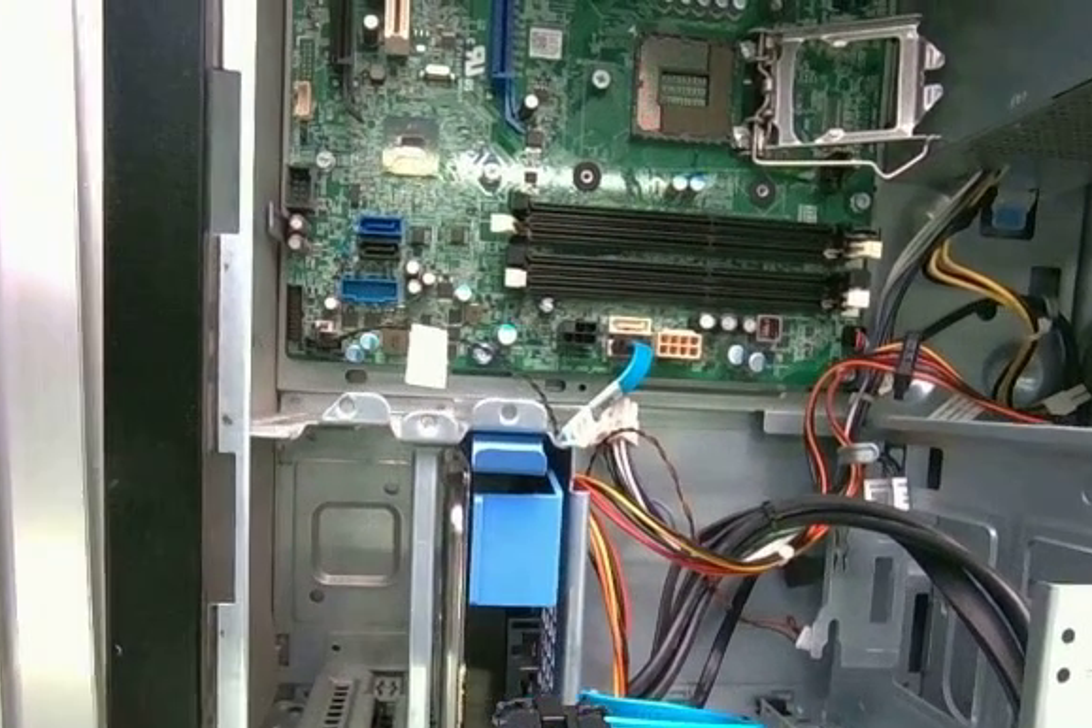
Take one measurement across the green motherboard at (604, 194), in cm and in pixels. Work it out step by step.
Real span ≈ 24.5 cm
Endpoints: (285, 194), (872, 194)
Span in pixels = 872 - 285 = 587 px
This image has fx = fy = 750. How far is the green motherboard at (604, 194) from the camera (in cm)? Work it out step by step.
Depth = focal length * real span / span in pixels = 750 * 24.5 / 587 = 31.3 cm
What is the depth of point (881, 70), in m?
0.31
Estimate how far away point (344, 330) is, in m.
0.30
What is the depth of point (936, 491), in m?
0.28
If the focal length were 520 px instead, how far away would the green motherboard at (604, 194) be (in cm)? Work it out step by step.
Depth = focal length * real span / span in pixels = 520 * 24.5 / 587 = 21.7 cm
